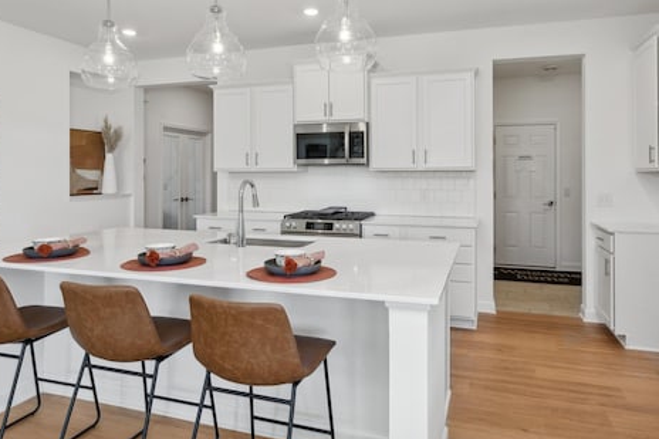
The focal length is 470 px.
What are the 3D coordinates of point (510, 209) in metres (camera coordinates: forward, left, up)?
(6.82, -2.64, 0.15)

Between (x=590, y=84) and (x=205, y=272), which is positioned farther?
(x=590, y=84)

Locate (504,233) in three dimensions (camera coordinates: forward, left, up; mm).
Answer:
(6862, -2560, -198)

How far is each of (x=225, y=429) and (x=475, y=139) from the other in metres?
3.12

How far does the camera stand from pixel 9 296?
6.93ft

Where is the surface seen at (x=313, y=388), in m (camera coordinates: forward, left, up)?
(2.37, 0.08, -0.82)

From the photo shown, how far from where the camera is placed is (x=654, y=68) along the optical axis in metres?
3.52

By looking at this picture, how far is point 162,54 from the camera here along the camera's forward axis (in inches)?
211

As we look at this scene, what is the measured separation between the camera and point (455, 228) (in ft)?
13.3

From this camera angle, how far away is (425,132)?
431cm

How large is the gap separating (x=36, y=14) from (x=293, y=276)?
12.7ft

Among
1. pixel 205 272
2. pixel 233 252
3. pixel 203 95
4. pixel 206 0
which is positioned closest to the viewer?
pixel 205 272

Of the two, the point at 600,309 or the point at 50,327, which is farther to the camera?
the point at 600,309

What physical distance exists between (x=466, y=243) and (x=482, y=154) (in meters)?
0.97

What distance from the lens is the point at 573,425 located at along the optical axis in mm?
2566

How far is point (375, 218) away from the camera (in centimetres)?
460

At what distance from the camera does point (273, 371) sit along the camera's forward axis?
171 cm

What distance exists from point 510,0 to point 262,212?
3.15 meters

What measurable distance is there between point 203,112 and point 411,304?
6527 mm

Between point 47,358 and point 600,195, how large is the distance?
14.6 ft

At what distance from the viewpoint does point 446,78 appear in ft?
13.7

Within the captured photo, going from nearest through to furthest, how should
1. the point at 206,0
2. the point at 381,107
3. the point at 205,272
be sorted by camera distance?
the point at 205,272
the point at 206,0
the point at 381,107

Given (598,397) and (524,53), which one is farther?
(524,53)
